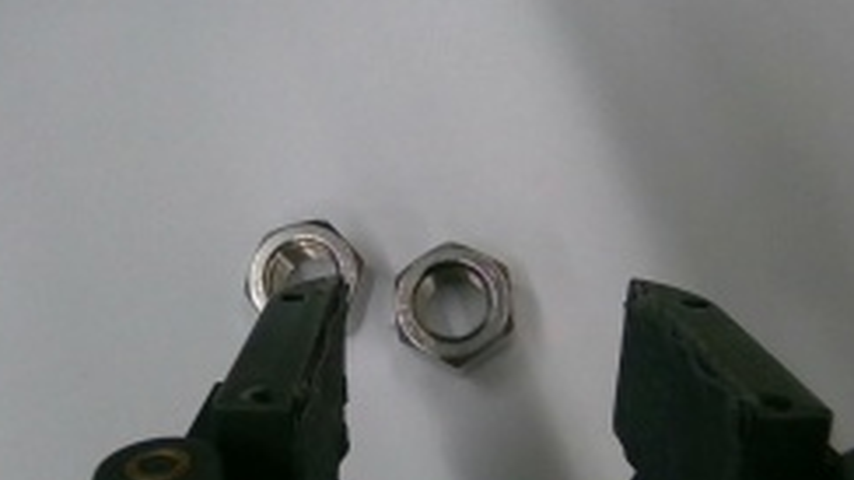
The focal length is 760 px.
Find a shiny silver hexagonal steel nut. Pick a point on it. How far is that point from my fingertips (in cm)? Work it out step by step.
Where the fingertips would meet: at (468, 324), depth ≈ 11.2 cm
Shiny silver hexagonal steel nut: at (453, 264), depth ≈ 14.4 cm
Ahead = object depth − fingertip depth = 14.4 − 11.2 = 3.2 cm
Right of the fingertips ≈ 0.0 cm
Down from the fingertips ≈ -0.9 cm
Straight-line distance = √(ahead² + right² + down²) = √(3.2² + 0.0² + (-0.9)²) = 3.3 cm
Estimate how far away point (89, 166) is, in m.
0.169
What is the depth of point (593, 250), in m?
0.148
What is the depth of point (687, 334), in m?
0.084
